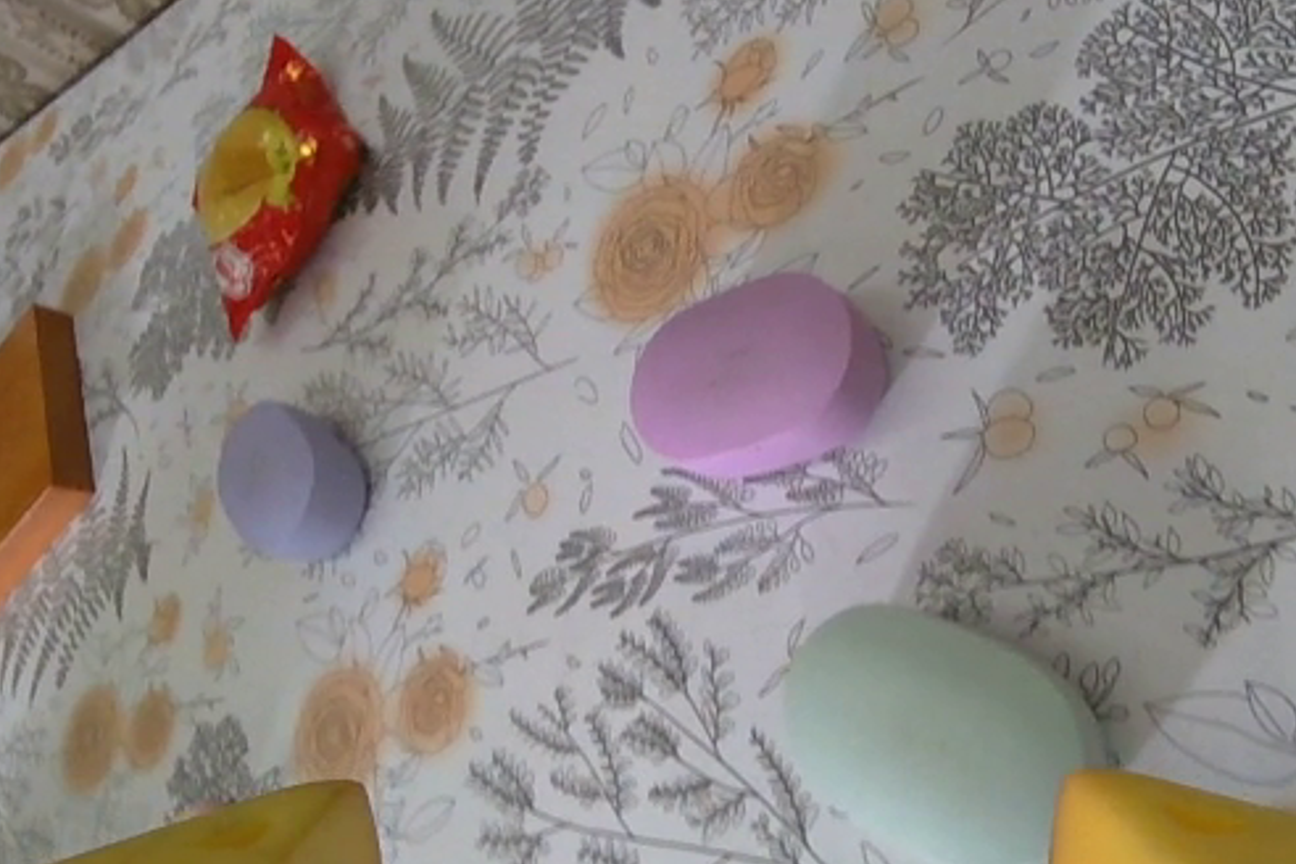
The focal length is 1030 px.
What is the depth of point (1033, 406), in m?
0.216
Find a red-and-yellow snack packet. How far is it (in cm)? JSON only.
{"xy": [277, 175], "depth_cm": 38.0}
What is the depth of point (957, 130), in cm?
24.6
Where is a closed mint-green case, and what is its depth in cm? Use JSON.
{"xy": [939, 733], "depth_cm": 18.1}
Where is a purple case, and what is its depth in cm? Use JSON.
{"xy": [293, 480], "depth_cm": 31.5}
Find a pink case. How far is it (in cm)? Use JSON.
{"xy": [754, 370], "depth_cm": 22.7}
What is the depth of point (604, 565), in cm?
27.0
